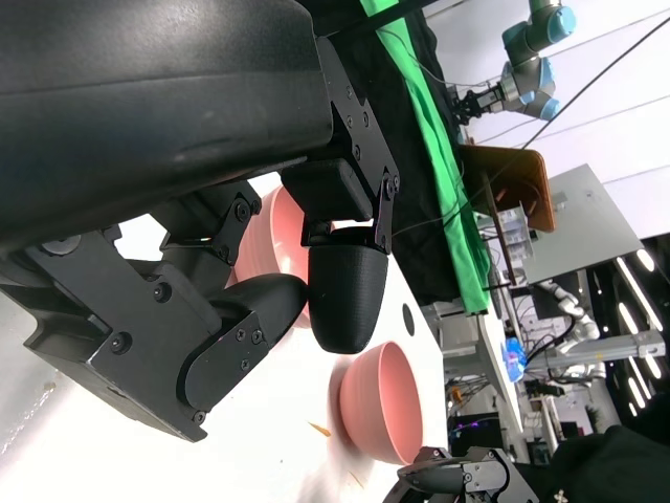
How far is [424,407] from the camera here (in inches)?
26.64

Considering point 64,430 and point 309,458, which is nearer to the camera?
point 64,430

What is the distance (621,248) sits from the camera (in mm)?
1379

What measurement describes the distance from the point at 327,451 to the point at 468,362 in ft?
3.949

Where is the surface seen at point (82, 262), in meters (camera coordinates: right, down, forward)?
(-0.044, 0.002, 0.070)

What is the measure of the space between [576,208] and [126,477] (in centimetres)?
166.7

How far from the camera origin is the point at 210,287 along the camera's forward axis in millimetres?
121

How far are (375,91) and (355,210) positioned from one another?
77.4 centimetres

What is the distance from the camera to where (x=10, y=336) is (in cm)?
17.0

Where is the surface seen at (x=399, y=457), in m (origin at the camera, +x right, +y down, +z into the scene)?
(0.052, 0.182, 0.365)

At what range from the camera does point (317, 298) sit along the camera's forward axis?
13.8cm

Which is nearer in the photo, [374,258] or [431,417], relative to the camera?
[374,258]

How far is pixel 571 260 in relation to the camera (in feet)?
4.723

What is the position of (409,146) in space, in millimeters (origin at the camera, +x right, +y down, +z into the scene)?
(150, -230, 906)

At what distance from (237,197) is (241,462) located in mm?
210

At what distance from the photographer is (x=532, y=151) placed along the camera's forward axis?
3.554 feet

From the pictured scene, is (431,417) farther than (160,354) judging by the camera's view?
Yes

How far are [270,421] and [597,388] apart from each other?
15.083ft

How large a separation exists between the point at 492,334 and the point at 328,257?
1.366 m

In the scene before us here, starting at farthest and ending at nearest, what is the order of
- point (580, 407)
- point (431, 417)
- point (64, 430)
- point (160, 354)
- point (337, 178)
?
1. point (580, 407)
2. point (431, 417)
3. point (64, 430)
4. point (337, 178)
5. point (160, 354)

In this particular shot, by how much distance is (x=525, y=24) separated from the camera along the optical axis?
3.653ft

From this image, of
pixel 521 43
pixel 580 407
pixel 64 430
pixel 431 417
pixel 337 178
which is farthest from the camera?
pixel 580 407

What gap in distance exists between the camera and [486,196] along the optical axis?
116.7cm
